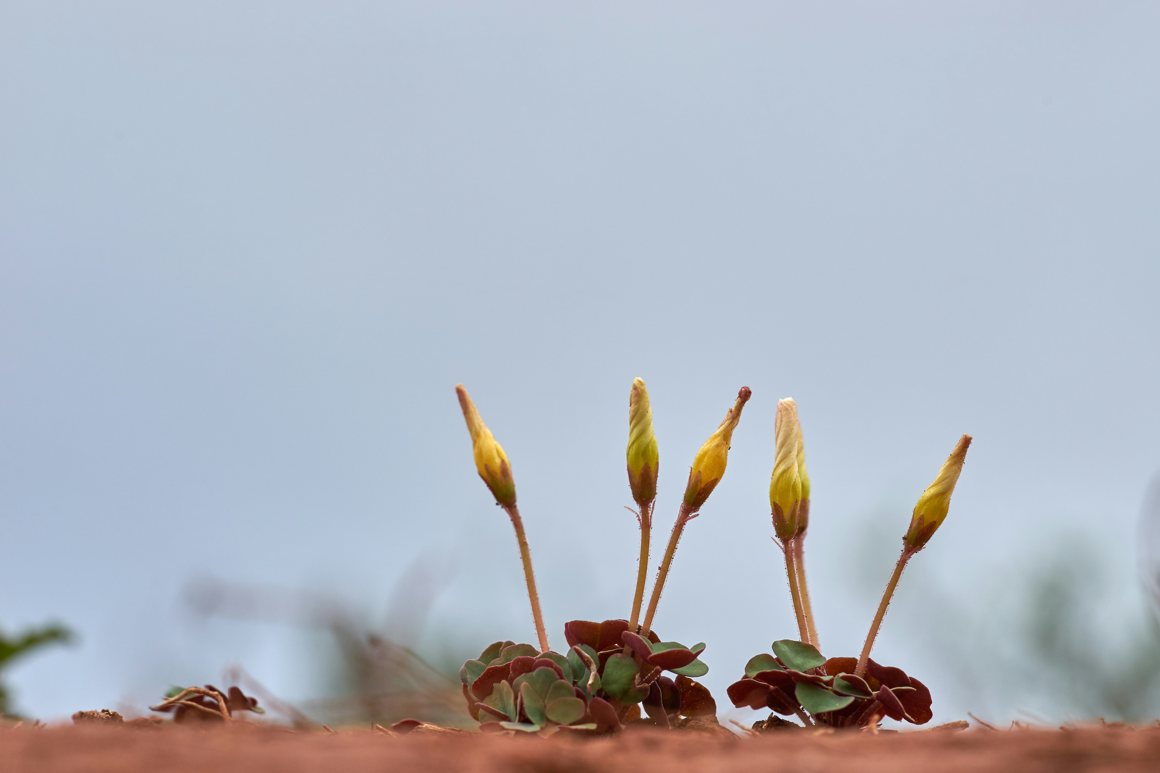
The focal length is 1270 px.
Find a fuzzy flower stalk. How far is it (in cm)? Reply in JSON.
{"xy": [504, 495], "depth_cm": 21.1}
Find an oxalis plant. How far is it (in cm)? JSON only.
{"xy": [595, 647], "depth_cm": 21.0}
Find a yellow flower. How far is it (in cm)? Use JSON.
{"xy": [787, 471], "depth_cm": 21.3}
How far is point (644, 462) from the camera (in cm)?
20.7
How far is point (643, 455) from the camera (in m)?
0.207
